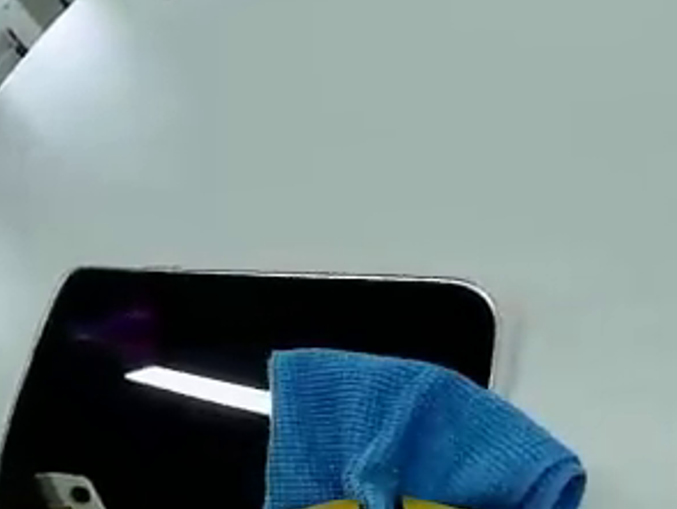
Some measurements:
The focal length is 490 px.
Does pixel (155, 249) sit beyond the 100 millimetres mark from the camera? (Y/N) Y
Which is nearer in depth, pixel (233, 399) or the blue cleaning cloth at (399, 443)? The blue cleaning cloth at (399, 443) is nearer.
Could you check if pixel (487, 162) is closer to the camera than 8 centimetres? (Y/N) N
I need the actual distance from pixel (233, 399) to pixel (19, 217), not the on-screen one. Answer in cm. Roughly 28.3 centimetres in a straight line.
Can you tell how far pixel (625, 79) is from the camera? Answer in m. Around 0.180 metres.
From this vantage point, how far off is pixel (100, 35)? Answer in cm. Around 51.2 centimetres.
